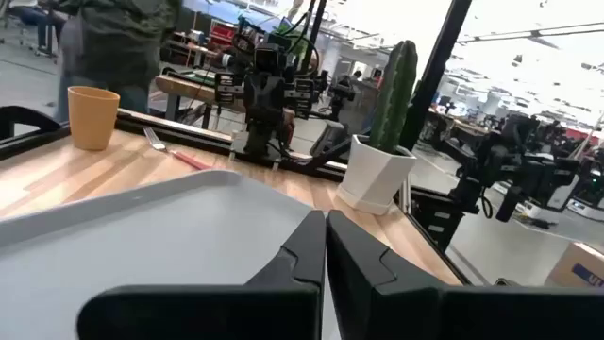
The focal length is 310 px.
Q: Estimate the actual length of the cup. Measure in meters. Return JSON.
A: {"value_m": 0.123}
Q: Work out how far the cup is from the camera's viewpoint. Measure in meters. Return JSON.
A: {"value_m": 0.534}
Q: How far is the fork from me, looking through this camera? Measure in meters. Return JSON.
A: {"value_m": 0.674}
